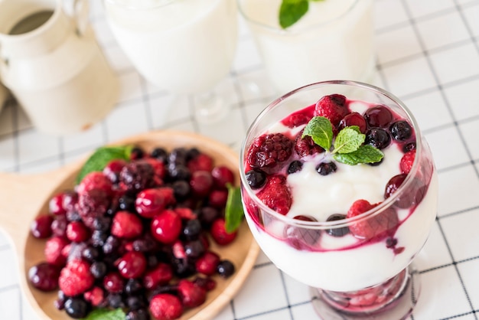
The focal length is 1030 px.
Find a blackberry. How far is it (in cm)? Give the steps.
Location: (269, 150)
Edge pixels: (248, 159), (292, 142)
Apparent size = sqrt((292 - 248)^2 + (159 - 142)^2) = 47 px
Physical size: about 2.1 cm
Depth = focal length * physical size / apparent size = 1030 * 2.1 / 47 = 46.0 cm
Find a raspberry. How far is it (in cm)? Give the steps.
Location: (372, 222)
Edge pixels: (347, 217), (397, 224)
Apparent size = sqrt((397 - 347)^2 + (224 - 217)^2) = 50 px
Physical size: about 2.1 cm
Depth = focal length * physical size / apparent size = 1030 * 2.1 / 50 = 43.3 cm
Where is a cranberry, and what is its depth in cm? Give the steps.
Location: (166, 226)
Edge pixels: (161, 242), (171, 210)
Apparent size = sqrt((171 - 161)^2 + (242 - 210)^2) = 34 px
Physical size: about 1.8 cm
Depth = focal length * physical size / apparent size = 1030 * 1.8 / 34 = 54.5 cm
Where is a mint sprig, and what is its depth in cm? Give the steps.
Location: (342, 142)
Edge pixels: (306, 125), (380, 160)
Apparent size = sqrt((380 - 306)^2 + (160 - 125)^2) = 82 px
Physical size: about 3.6 cm
Depth = focal length * physical size / apparent size = 1030 * 3.6 / 82 = 45.2 cm
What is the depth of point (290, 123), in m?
0.48
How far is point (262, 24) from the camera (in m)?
0.58
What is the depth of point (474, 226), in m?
0.54
